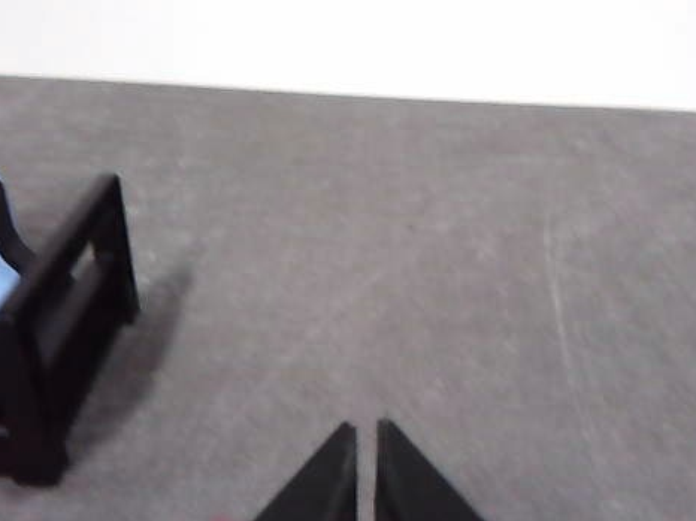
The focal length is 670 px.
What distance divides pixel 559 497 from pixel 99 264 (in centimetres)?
23.0

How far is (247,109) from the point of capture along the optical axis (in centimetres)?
65.1

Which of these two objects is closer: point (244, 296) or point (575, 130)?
point (244, 296)

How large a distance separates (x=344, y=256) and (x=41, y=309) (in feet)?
0.674

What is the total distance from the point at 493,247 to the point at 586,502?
208 mm

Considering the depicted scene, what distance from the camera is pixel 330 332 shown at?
0.357 metres

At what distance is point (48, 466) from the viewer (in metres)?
0.258

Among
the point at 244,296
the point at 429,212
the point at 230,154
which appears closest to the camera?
the point at 244,296

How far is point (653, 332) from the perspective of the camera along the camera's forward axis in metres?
0.373

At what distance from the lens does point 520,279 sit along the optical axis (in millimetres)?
413

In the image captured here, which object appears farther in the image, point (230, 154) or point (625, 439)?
point (230, 154)

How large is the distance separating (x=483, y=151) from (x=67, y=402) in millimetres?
423

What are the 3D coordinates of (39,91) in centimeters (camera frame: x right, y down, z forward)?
(-29.2, -16.0, 65.5)

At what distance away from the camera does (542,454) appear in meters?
0.289

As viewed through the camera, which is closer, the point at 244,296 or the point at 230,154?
the point at 244,296

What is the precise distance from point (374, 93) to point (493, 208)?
26.2 centimetres

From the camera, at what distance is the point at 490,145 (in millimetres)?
612

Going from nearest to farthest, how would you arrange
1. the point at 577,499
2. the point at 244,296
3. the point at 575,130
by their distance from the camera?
the point at 577,499
the point at 244,296
the point at 575,130

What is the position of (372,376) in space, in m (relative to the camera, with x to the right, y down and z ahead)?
(0.012, 0.057, 0.327)

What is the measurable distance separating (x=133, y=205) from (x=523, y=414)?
0.978 feet

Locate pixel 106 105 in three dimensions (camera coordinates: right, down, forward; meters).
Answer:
(-0.222, -0.143, 0.634)

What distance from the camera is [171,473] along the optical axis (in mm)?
270

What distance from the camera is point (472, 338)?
0.360 meters
